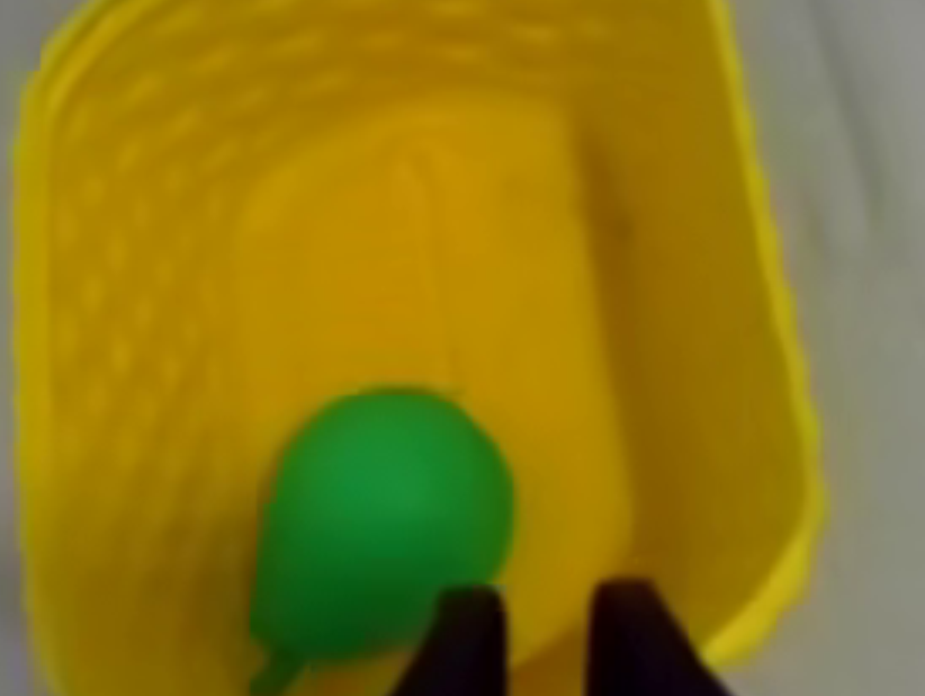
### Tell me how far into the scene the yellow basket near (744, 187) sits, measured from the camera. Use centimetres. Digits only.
29.2

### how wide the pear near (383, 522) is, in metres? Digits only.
0.072

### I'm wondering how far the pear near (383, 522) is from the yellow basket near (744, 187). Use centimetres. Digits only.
13.6

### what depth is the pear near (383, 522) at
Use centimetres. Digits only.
35.5

